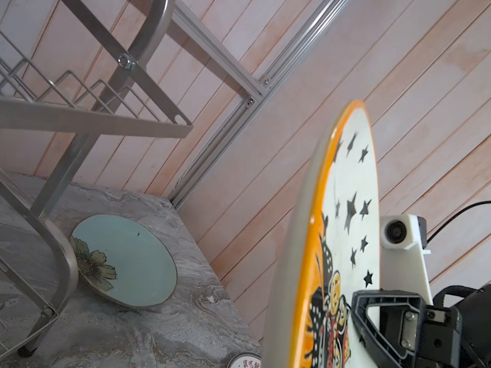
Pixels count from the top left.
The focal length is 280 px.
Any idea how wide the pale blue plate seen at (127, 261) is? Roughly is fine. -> Looks like 19cm.
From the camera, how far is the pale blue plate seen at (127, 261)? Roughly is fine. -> Roughly 52cm.
